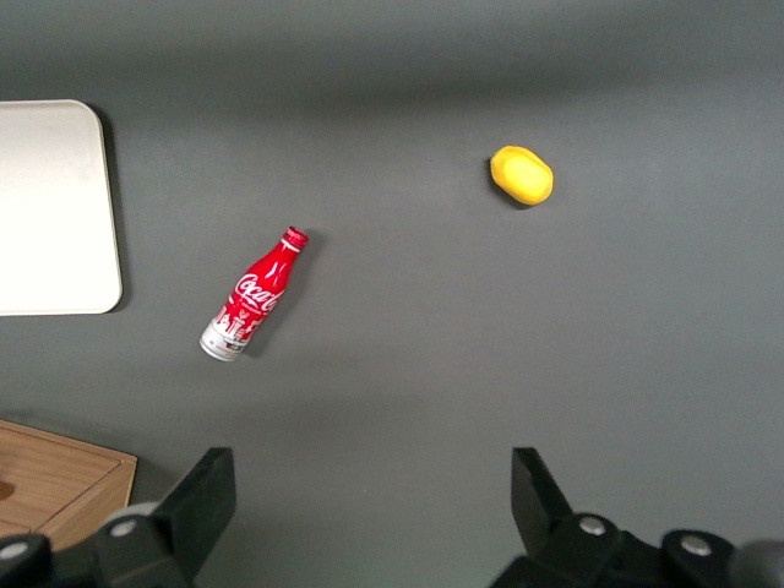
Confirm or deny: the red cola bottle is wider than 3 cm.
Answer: Yep
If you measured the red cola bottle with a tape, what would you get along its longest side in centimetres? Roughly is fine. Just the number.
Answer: 20
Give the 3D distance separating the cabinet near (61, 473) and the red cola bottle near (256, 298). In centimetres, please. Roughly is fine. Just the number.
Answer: 34
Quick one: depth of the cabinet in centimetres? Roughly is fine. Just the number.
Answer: 59
